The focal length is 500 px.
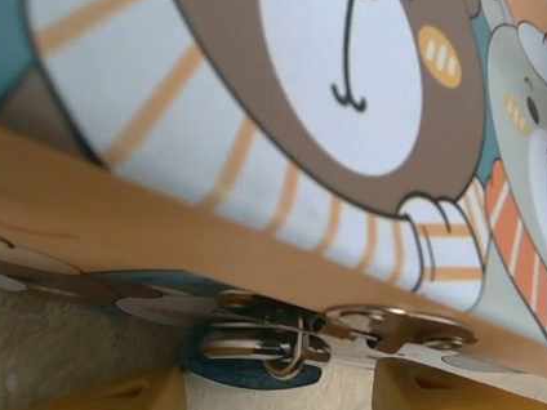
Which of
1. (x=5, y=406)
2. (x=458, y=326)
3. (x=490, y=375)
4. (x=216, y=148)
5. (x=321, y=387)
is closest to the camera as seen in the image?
(x=216, y=148)

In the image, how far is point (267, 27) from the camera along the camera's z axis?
44mm

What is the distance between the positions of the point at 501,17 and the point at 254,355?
0.066 m

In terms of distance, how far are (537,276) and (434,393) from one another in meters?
0.024

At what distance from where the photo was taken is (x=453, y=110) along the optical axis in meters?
0.061

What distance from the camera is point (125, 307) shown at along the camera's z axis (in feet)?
0.289

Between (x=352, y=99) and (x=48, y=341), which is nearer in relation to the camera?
(x=352, y=99)

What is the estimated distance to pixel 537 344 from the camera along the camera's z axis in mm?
64

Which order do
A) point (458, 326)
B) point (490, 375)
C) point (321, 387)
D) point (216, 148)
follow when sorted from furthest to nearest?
1. point (490, 375)
2. point (321, 387)
3. point (458, 326)
4. point (216, 148)

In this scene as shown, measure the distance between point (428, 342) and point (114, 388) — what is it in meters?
0.049

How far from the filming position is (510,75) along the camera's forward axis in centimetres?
7.4

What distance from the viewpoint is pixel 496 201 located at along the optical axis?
0.205ft

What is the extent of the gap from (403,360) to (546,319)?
0.098 ft

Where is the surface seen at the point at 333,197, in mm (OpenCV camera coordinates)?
(5, -1, 44)

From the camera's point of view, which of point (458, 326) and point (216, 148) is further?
point (458, 326)

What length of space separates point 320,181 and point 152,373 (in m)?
0.058

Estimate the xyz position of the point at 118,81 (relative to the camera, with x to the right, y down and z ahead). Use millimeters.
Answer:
(-11, -9, 35)

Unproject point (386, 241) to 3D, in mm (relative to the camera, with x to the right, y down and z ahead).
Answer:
(11, 3, 47)

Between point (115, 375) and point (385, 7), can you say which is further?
point (115, 375)

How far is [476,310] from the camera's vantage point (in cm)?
5.5

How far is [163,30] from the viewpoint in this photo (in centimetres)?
3.8

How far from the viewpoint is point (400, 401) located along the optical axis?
0.075 m

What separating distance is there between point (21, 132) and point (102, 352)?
7.6 centimetres
